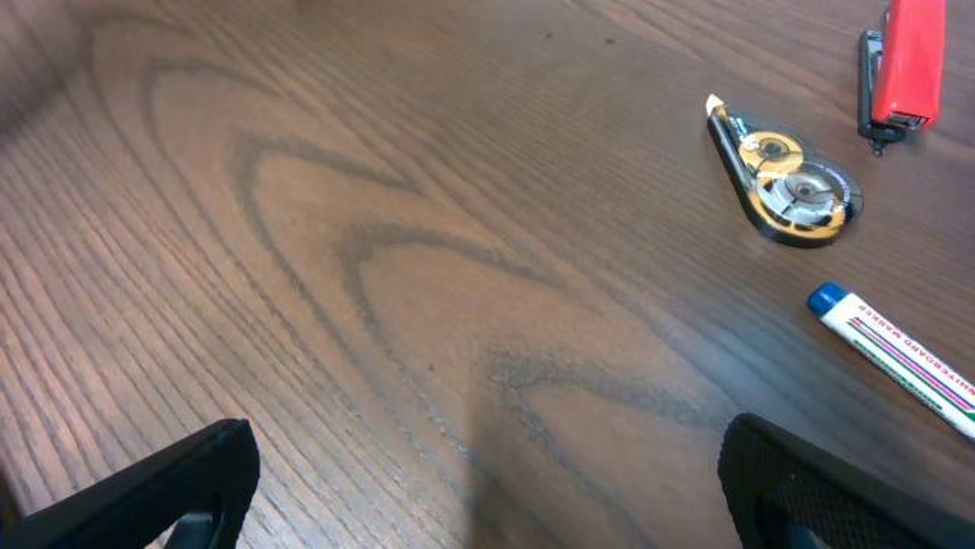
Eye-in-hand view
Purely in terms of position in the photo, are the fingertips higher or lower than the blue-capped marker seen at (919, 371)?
Lower
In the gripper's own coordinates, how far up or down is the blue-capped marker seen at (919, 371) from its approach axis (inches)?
1.4 in down
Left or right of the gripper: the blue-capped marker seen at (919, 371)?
Right
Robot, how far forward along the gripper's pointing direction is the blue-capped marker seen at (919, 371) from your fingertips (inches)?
Approx. 3.0 in
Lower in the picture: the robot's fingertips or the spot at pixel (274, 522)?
The spot at pixel (274, 522)
